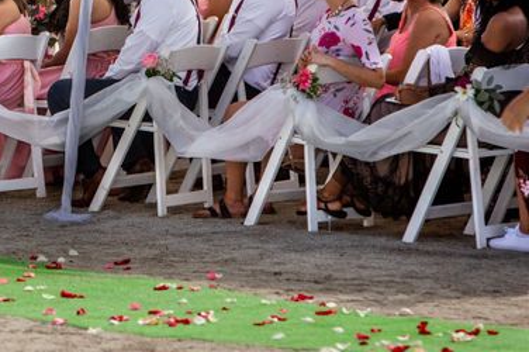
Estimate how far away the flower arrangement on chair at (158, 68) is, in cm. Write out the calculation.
Opposite edges: (142, 68), (178, 76)
Real size ~ 17.7 cm
Apparent size = sqrt((178 - 142)**2 + (76 - 68)**2) = 37 px
Focal length ~ 3320 px
Depth = focal length * real size / apparent size = 3320 * 17.7 / 37 = 1588.2 cm
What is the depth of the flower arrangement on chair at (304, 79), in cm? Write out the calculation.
Opposite edges: (308, 65), (308, 97)
Real size ~ 14.2 cm
Apparent size = 97 - 65 = 32 px
Depth = focal length * real size / apparent size = 3320 * 14.2 / 32 = 1473.2 cm
